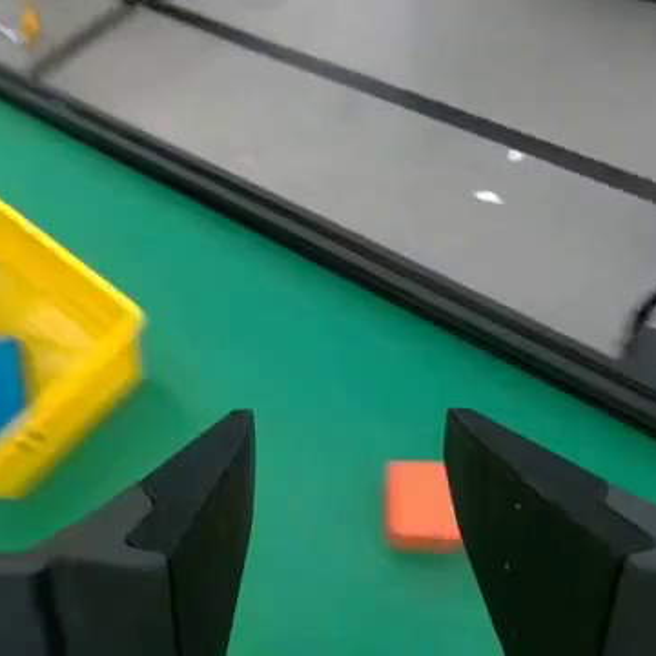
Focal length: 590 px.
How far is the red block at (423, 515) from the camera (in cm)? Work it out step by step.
Physical size ~ 3.7 cm
Edge pixels: (423, 461), (423, 551)
Size in pixels = 551 - 461 = 90 px
Distance from the camera = focal length * physical size / size in pixels = 590 * 3.7 / 90 = 24.3 cm
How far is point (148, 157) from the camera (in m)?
0.39
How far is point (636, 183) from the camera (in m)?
1.44
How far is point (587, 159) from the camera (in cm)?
150.1
